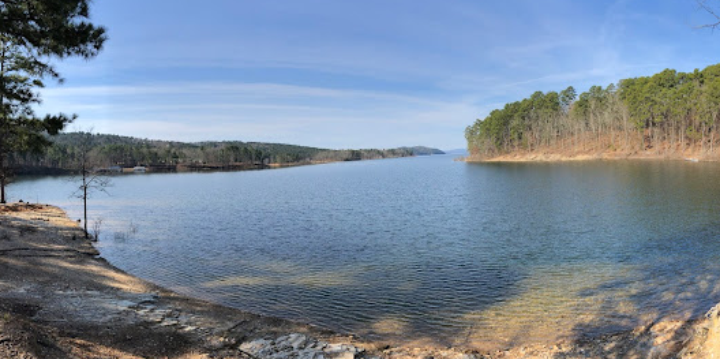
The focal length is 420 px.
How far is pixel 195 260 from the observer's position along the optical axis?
70.9ft

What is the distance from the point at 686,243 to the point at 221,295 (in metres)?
20.8

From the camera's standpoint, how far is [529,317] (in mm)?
12125

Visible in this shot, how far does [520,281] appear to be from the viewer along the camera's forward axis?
50.8 feet

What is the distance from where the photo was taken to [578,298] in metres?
13.3

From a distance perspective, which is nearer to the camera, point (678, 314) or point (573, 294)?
point (678, 314)

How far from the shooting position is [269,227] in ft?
101

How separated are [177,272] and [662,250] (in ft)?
71.9

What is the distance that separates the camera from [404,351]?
979 cm

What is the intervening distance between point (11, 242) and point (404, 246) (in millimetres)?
18577

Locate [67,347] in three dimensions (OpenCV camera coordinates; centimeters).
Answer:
(-551, 317, 818)

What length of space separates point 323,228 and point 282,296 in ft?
46.5

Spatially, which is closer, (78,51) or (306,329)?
(78,51)

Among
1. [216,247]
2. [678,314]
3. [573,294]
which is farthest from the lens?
[216,247]

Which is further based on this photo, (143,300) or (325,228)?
(325,228)

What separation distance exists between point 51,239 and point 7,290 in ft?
39.8

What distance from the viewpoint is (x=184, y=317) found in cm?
1202

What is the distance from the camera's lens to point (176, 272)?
765 inches

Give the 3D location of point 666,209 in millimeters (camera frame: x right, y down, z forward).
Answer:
(21339, 2088, 28558)

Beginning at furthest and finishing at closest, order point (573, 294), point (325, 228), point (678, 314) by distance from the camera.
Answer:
1. point (325, 228)
2. point (573, 294)
3. point (678, 314)

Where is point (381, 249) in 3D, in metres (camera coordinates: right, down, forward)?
(1.15, 3.68, 22.28)

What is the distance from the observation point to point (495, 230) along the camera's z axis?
1014 inches

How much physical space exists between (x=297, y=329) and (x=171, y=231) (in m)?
22.0
